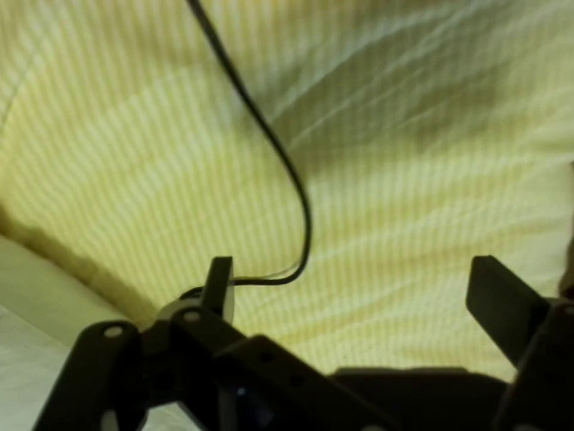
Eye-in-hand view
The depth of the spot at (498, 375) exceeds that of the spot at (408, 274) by 10 cm.
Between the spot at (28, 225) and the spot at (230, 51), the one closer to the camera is the spot at (230, 51).
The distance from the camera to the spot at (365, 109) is 25 cm.
